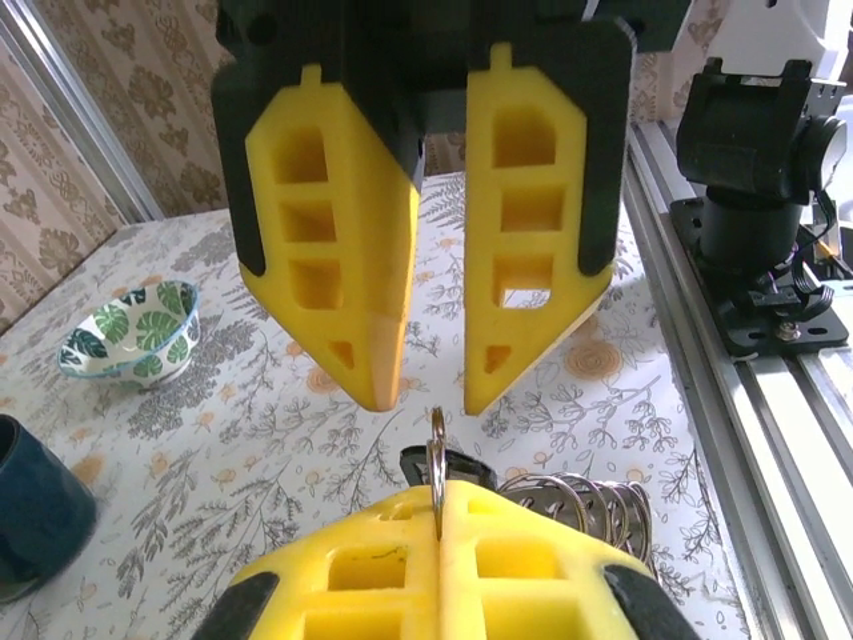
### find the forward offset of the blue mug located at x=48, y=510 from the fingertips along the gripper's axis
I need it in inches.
6.5

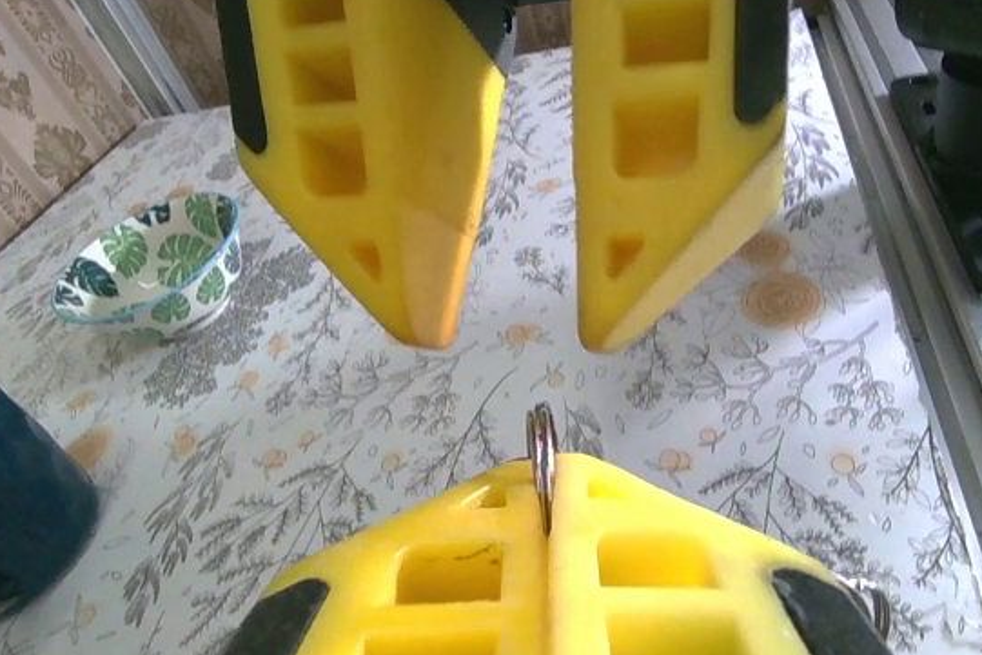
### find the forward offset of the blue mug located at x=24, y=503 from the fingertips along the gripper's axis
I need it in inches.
6.3

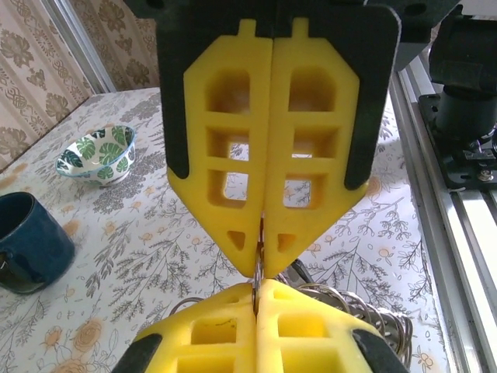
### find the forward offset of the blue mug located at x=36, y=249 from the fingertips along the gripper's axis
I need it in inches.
7.4

